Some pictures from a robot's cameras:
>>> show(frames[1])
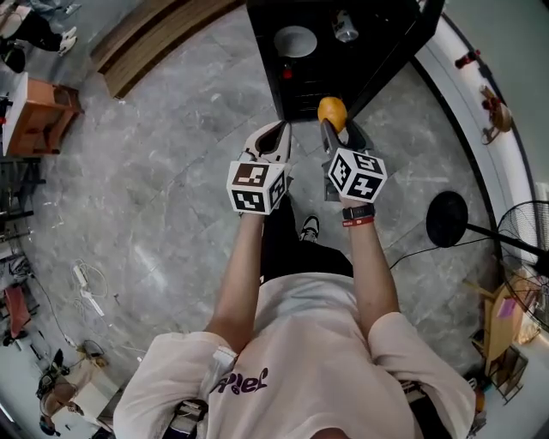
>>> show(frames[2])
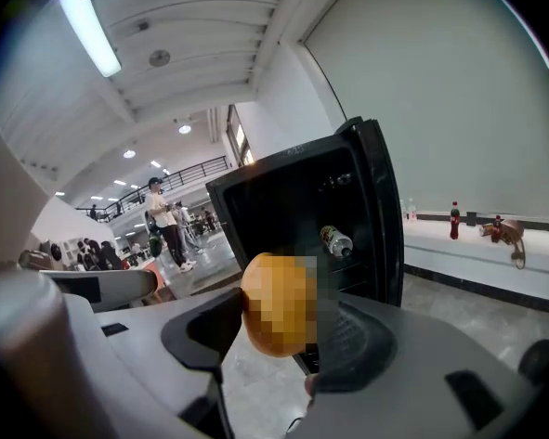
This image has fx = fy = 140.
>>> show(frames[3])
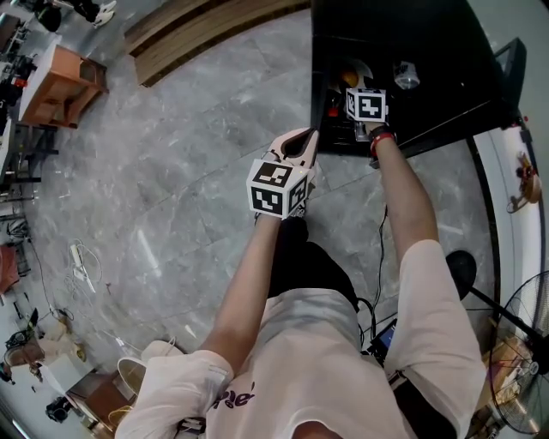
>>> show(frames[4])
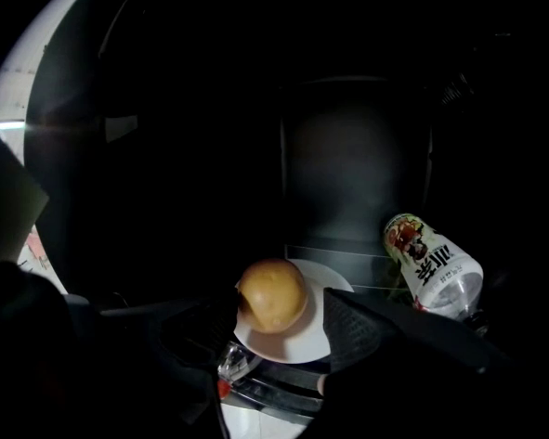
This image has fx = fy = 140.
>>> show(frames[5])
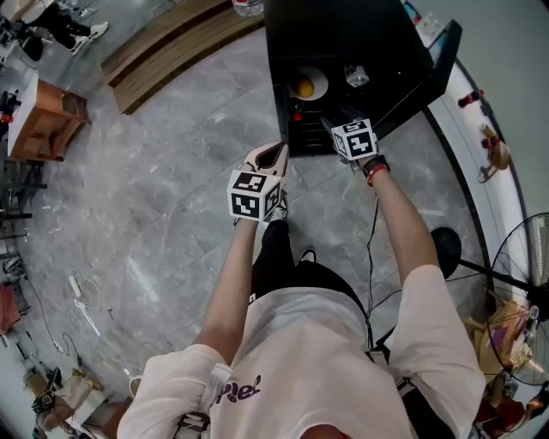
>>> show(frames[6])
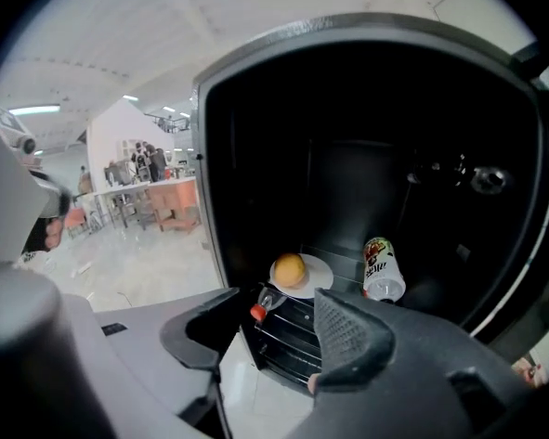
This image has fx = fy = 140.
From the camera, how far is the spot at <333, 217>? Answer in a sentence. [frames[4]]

The distance between the lens and the spot at <333, 217> is 282 millimetres.

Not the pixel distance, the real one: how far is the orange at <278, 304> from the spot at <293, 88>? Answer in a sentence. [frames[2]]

distance from the orange at <278, 304> to the spot at <293, 88> is roughly 2053 millimetres

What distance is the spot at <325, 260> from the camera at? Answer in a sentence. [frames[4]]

Relative to the camera, the spot at <325, 260> sits at a depth of 290 millimetres.

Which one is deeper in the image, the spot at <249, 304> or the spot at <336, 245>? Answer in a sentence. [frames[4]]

Between the spot at <336, 245> and the spot at <249, 304>, the more distant from the lens is the spot at <336, 245>.

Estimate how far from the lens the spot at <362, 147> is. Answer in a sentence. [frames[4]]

Relative to the camera, the spot at <362, 147> sits at a depth of 218 millimetres.

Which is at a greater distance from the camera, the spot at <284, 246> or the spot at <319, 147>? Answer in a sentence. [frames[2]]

Checking the spot at <284, 246> against the spot at <319, 147>, the farther from the camera turns out to be the spot at <284, 246>.

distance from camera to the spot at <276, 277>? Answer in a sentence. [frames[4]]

The distance between the lens and the spot at <276, 277> is 101 millimetres.

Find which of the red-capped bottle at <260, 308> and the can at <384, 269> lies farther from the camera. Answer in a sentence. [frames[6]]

Comparing the can at <384, 269> and the red-capped bottle at <260, 308>, the more distant object is the red-capped bottle.

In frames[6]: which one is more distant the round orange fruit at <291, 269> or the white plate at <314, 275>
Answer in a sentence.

Between the round orange fruit at <291, 269> and the white plate at <314, 275>, the more distant from the lens is the white plate.

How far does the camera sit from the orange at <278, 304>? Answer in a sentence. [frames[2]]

Relative to the camera, the orange at <278, 304> sits at a depth of 95 millimetres.

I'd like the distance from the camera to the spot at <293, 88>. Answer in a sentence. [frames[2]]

The range from the camera to the spot at <293, 88> is 1322 millimetres.

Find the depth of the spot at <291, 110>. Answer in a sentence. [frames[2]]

The z-distance from the camera to the spot at <291, 110> is 1530 millimetres.

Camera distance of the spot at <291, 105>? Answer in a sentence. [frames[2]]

The z-distance from the camera to the spot at <291, 105> is 1498 millimetres.

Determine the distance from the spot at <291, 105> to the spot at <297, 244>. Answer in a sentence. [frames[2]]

Between the spot at <291, 105> and the spot at <297, 244>, the distance is 1782 millimetres.

